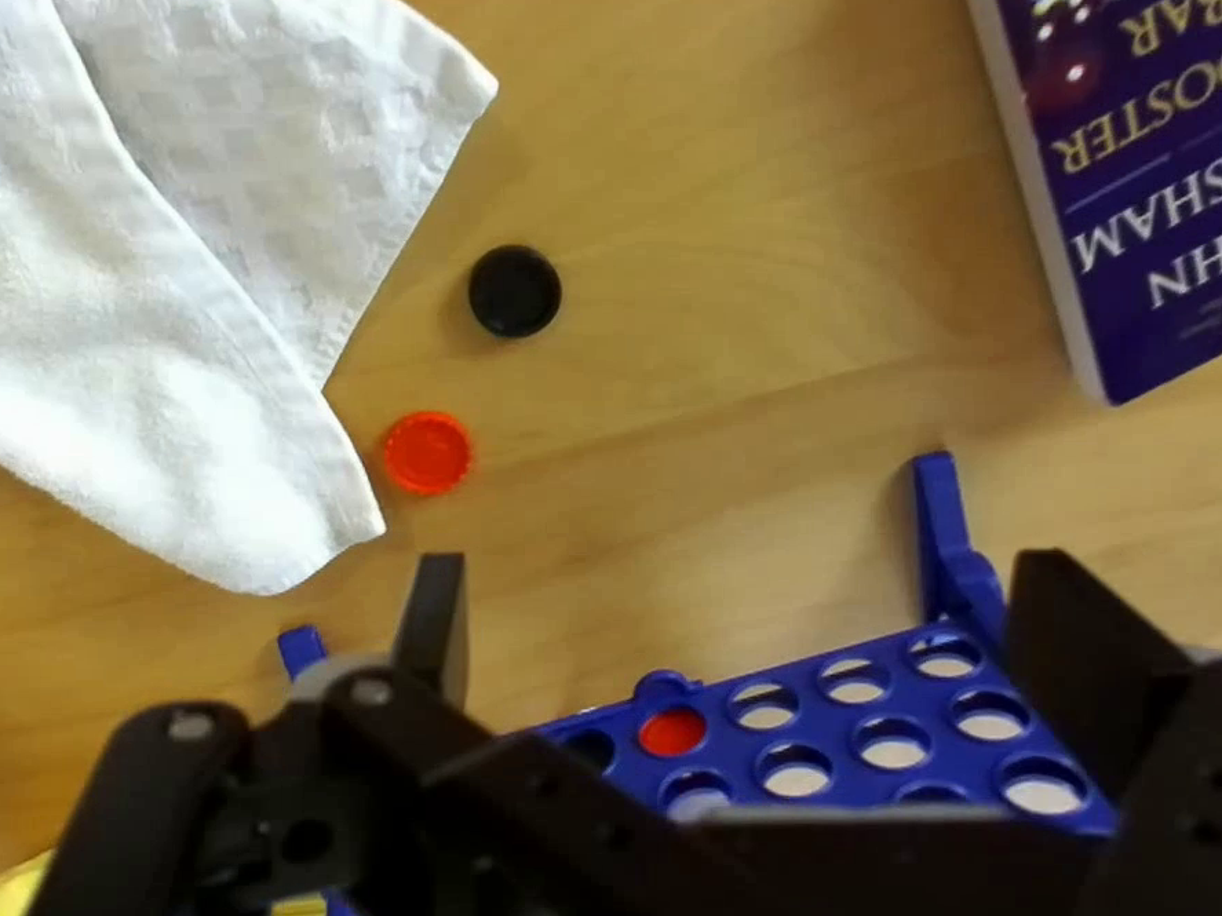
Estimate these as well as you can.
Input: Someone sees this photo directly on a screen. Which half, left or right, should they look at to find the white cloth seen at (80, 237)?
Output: Left.
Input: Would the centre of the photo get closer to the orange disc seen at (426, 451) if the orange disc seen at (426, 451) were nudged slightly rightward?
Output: Yes.
